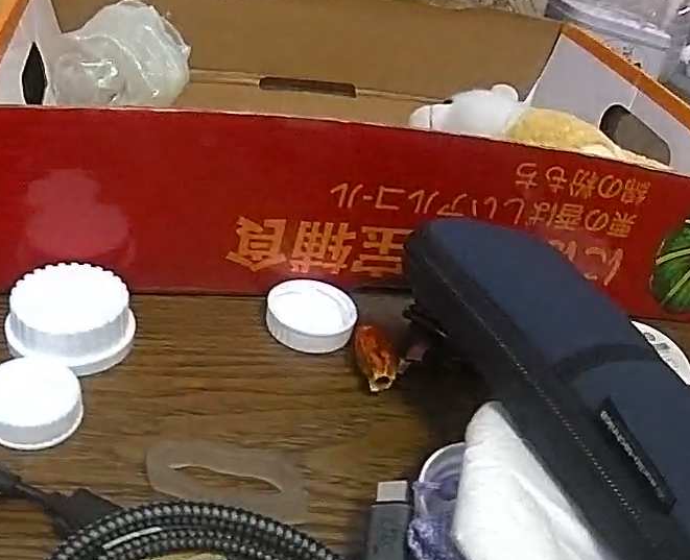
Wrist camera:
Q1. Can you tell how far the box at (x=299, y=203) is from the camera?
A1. approx. 25.1 centimeters

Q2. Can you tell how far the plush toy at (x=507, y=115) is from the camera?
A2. approx. 33.0 centimeters

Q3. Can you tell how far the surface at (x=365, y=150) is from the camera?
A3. approx. 24.4 centimeters

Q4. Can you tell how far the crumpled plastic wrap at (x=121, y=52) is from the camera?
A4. approx. 33.5 centimeters

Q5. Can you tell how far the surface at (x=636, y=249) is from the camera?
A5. approx. 29.5 centimeters

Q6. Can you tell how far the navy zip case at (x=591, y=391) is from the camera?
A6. approx. 18.2 centimeters

